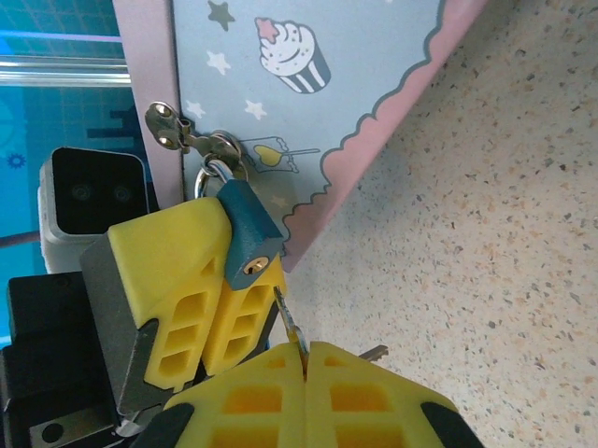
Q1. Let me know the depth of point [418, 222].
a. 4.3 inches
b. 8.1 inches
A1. b

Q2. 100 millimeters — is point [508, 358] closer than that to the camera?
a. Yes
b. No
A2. b

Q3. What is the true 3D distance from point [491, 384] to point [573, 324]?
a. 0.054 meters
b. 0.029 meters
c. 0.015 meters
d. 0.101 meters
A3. a

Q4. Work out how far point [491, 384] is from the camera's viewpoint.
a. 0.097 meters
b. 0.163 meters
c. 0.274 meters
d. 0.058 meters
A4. b

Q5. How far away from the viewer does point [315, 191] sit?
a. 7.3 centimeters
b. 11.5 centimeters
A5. b

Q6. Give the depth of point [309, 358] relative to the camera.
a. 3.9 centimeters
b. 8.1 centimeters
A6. b

